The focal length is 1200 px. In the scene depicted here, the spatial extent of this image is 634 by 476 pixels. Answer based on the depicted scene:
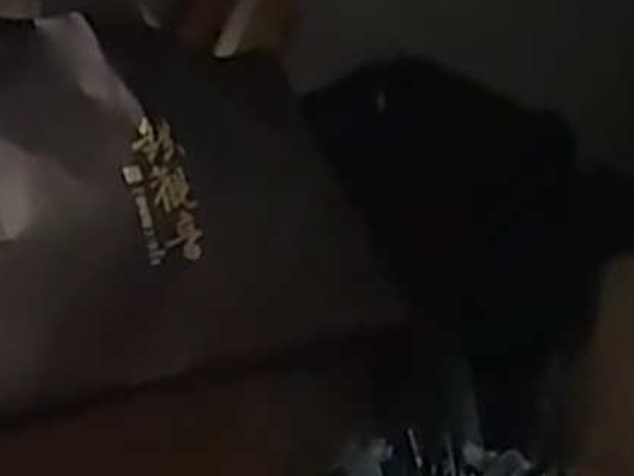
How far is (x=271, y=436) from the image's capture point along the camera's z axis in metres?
0.84

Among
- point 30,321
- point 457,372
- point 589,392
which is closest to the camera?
point 30,321

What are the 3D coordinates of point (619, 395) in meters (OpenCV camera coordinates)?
(0.228, 0.119, 0.903)

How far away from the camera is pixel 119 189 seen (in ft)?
2.18

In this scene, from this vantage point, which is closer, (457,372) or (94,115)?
(94,115)

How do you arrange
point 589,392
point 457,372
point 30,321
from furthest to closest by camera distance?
1. point 589,392
2. point 457,372
3. point 30,321

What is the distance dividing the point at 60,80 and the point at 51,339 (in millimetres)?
148

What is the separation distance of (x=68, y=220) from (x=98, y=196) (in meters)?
0.02

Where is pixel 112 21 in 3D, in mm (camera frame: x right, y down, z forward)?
(-126, -132, 744)

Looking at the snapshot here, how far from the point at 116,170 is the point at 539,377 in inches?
16.08

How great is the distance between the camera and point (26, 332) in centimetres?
63.0

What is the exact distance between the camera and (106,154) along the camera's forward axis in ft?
2.20

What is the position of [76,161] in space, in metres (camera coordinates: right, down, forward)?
(-0.132, -0.042, 0.660)

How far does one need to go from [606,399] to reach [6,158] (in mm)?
495

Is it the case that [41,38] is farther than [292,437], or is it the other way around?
[292,437]

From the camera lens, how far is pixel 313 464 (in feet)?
2.79

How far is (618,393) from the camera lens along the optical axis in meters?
0.90

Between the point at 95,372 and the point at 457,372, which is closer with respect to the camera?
the point at 95,372

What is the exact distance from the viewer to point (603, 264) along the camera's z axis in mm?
915

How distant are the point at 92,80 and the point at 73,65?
0.01 m

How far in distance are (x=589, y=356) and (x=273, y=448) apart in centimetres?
25.9

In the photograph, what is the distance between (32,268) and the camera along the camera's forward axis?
0.63 m

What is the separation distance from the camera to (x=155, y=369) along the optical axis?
0.66 metres
